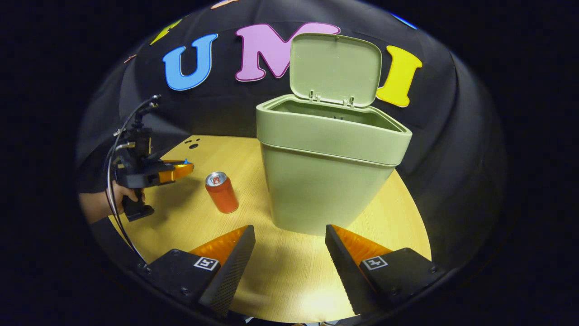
Please report the distance between the lens and the spot at column 261, row 162.
[A] 316 mm
[B] 549 mm
[B] 549 mm
depth of the spot at column 328, row 216
[A] 235 mm
[B] 339 mm
[A] 235 mm
The spot at column 403, row 127 and the spot at column 321, row 256: which of them is farther from the lens?
[A] the spot at column 321, row 256
[B] the spot at column 403, row 127
[A] the spot at column 321, row 256
From the camera, how far is the spot at column 279, row 233?
[A] 549 mm
[B] 310 mm
[C] 972 mm
[D] 175 mm
[B] 310 mm
Next, the distance between the spot at column 279, row 233 and the spot at column 261, row 162.
[A] 542 mm
[B] 322 mm
[B] 322 mm
Depth estimate for the spot at column 346, row 211, please.
[A] 94 mm
[B] 214 mm
[C] 322 mm
[D] 142 mm
[B] 214 mm
Distance of the spot at column 300, row 265 from the lens?
[A] 242 mm
[B] 123 mm
[A] 242 mm
Distance, the spot at column 300, row 265 to the spot at column 403, row 127?
[A] 331 mm
[B] 206 mm
[A] 331 mm
